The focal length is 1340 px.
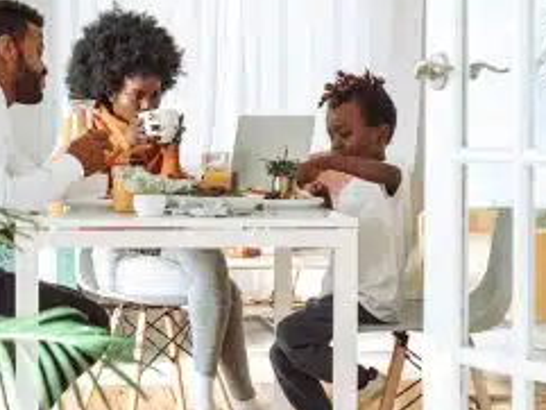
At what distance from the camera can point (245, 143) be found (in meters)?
4.80

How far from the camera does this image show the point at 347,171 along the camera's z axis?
3870 millimetres

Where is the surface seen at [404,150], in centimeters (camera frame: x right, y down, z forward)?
(68, -29, 717)

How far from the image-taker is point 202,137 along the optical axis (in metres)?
7.12

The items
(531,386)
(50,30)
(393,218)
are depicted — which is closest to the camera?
(531,386)

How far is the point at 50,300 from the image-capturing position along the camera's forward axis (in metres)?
3.44

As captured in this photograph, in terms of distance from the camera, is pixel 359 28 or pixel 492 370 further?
pixel 359 28

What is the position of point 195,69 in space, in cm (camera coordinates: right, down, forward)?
(-41, -72, 712)

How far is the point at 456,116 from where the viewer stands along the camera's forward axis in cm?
233

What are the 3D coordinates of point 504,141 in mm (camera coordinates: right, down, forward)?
(379, -106, 2272)

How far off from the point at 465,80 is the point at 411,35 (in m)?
5.09

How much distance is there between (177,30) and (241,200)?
3.77 m

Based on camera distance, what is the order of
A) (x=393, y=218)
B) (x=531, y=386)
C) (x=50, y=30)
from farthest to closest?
(x=50, y=30), (x=393, y=218), (x=531, y=386)

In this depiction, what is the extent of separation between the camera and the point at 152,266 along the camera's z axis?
4047 millimetres

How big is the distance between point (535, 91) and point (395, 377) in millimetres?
1536

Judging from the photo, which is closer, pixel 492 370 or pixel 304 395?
pixel 492 370

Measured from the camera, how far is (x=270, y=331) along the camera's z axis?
21.4ft

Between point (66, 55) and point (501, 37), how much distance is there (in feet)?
16.4

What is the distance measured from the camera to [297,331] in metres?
3.72

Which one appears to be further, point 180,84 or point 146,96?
point 180,84

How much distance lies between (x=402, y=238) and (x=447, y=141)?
4.66 ft

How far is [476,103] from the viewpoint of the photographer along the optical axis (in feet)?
7.59

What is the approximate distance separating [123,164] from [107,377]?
174cm
